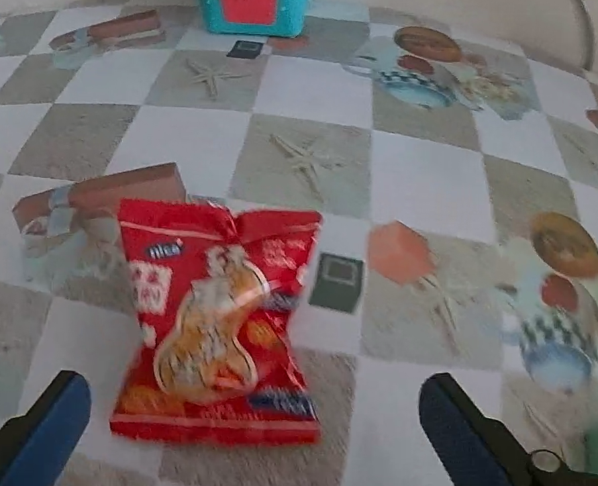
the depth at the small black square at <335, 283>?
16.7 cm
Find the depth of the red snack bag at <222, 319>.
11.5 cm
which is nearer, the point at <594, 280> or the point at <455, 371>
the point at <455, 371>
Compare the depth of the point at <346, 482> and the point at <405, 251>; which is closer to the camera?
the point at <346, 482>
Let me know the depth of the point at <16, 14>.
27.4 cm
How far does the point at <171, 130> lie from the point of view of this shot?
20.4 cm
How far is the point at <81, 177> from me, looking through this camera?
18.5 cm
